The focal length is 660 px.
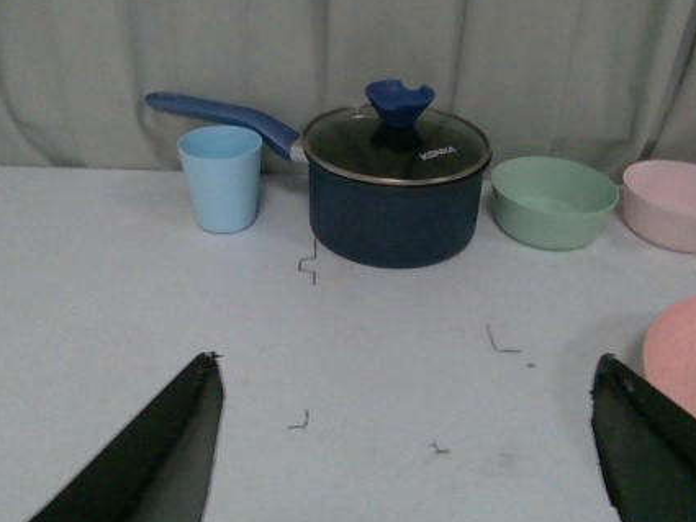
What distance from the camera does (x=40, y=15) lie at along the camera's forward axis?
59.6 cm

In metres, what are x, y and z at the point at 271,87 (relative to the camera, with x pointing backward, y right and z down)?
(-0.632, -0.076, -0.171)

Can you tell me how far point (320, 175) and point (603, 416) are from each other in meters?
0.478

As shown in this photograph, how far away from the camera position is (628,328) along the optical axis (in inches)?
20.86

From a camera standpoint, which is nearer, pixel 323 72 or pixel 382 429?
pixel 382 429

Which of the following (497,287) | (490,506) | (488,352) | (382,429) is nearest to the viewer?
(490,506)

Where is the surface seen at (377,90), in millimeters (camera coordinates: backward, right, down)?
(-565, 26, -149)

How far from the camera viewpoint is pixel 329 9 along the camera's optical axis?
58.4 centimetres

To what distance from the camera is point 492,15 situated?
580mm

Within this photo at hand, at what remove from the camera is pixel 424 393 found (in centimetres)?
46.2

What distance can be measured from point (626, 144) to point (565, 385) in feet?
1.071

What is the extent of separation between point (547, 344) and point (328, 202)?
0.704ft

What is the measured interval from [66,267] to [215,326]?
0.160 m

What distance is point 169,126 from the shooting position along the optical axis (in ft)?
2.205

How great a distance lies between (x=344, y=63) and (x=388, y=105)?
90mm

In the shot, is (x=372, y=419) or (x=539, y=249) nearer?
(x=372, y=419)

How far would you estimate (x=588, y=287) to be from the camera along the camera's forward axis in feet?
1.885

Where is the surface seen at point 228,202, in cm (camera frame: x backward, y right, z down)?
(-59.8, -11.0, -5.4)

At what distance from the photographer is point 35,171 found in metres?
0.711

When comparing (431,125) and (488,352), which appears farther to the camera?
(431,125)

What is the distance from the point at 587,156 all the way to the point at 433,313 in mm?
290

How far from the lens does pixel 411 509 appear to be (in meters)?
0.386

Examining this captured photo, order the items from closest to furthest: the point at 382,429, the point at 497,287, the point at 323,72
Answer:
the point at 382,429
the point at 497,287
the point at 323,72
